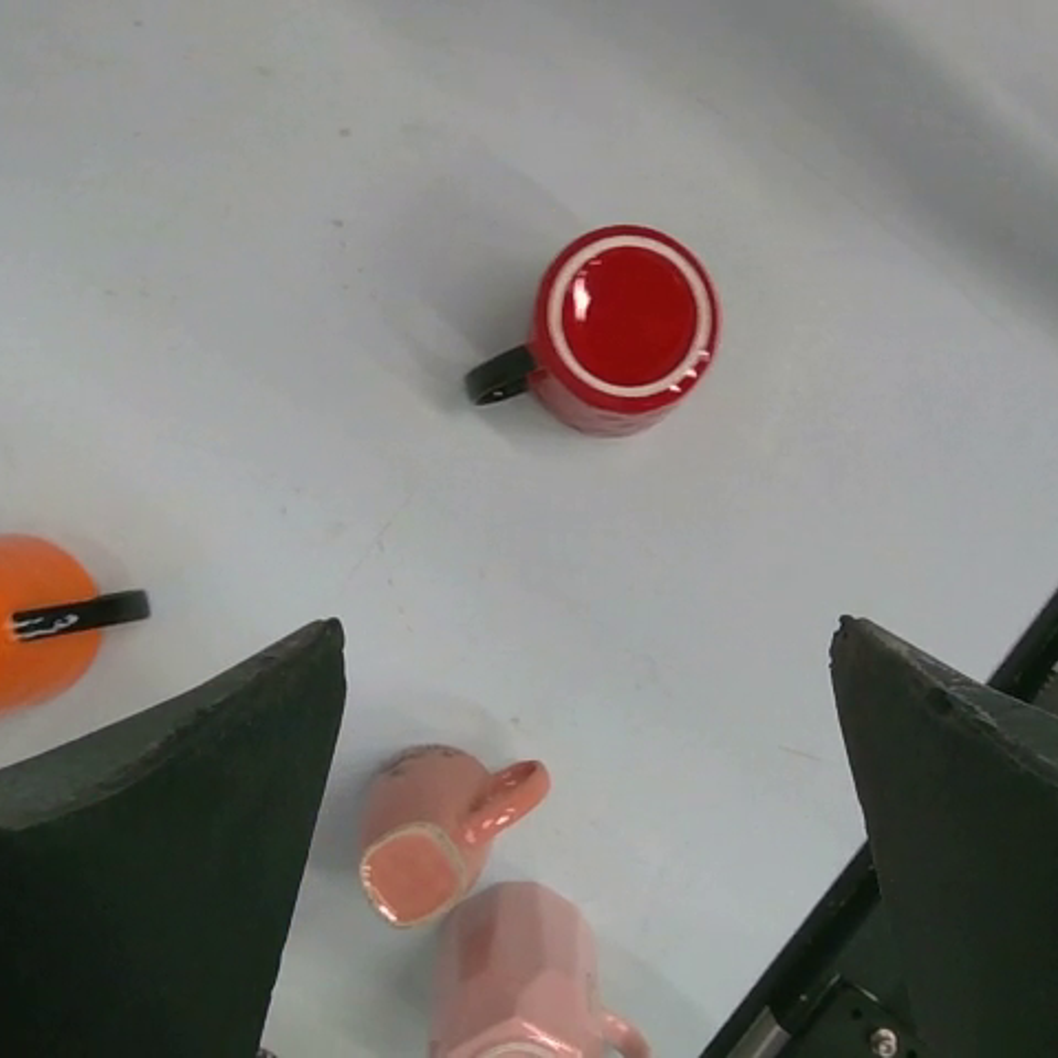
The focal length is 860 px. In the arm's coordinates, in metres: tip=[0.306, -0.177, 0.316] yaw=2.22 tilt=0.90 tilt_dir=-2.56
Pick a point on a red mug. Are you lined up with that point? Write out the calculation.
Red mug: pixel (622, 342)
Where the gripper would land, going straight down: (552, 580)
Gap right in the picture ≈ 0.029 m
Gap up in the picture ≈ 0.105 m
Picture right, in the arm's axes = (cos(yaw), sin(yaw)) = (cos(2.22), sin(2.22)) = (-0.605, 0.797)
Picture up, in the arm's axes = (-sin(yaw), cos(yaw)) = (-0.797, -0.605)
Move = gap right × picture right + gap up × picture up = 0.029 × (-0.605, 0.797) + 0.105 × (-0.797, -0.605) = (-0.101, -0.040) m
Goal = tip + move = (0.306, -0.177) + (-0.101, -0.040) = (0.205, -0.217) m
Distance to move = √((-0.101)² + (-0.040)²) = 0.109 m
Lined up (within 0.02 m)? 0.109 ≥ 0.02, so no
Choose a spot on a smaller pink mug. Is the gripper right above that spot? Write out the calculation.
Smaller pink mug: pixel (437, 810)
Where the gripper would land, going straight down: (552, 580)
Gap right in the picture ≈ -0.053 m
Gap up in the picture ≈ -0.098 m
Picture right, in the arm's axes = (cos(yaw), sin(yaw)) = (cos(2.22), sin(2.22)) = (-0.605, 0.797)
Picture up, in the arm's axes = (-sin(yaw), cos(yaw)) = (-0.797, -0.605)
Move = gap right × picture right + gap up × picture up = -0.053 × (-0.605, 0.797) + (-0.098) × (-0.797, -0.605) = (0.110, 0.017) m
Goal = tip + move = (0.306, -0.177) + (0.110, 0.017) = (0.416, -0.160) m
Distance to move = √(0.110² + 0.017²) = 0.111 m
Lined up (within 0.02 m)? 0.111 ≥ 0.02, so no
